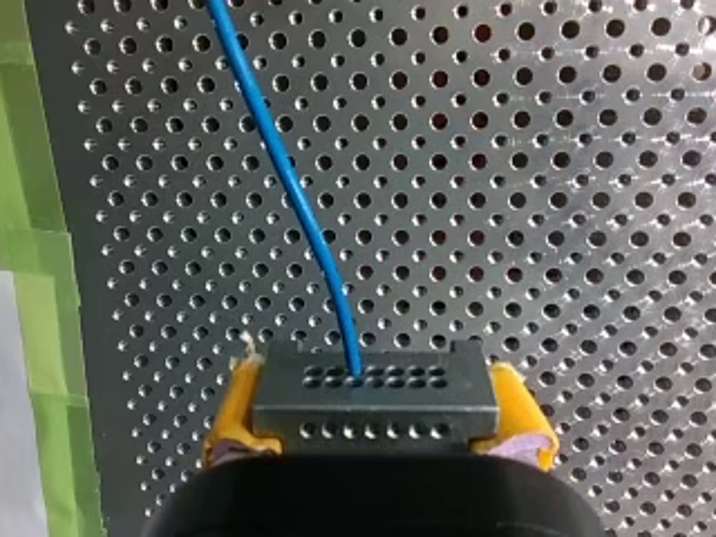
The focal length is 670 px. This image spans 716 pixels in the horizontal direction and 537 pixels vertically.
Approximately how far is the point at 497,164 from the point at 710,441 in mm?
195

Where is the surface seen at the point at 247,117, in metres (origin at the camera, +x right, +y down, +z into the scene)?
(-0.058, -0.079, 0.355)

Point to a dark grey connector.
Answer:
(374, 408)

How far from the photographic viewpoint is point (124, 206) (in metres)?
0.383

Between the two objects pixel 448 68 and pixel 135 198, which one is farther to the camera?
pixel 135 198

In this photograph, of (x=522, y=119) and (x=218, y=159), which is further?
(x=218, y=159)

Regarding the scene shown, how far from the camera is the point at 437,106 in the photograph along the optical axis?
0.338m

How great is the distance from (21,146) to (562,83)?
0.960ft

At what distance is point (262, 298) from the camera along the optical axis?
0.391m

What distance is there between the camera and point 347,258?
0.373 metres

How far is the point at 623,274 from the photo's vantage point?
348 mm

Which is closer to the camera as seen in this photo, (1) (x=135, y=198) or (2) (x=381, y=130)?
(2) (x=381, y=130)

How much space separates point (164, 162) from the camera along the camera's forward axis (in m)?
0.371

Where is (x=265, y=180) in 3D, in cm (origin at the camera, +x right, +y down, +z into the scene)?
(-5.0, -4.7, 36.4)

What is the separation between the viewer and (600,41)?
0.317 meters

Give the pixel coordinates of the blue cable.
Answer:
(294, 189)

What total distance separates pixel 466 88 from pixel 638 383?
0.603ft

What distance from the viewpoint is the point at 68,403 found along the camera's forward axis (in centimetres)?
43.2

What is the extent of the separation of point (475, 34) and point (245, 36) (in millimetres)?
114
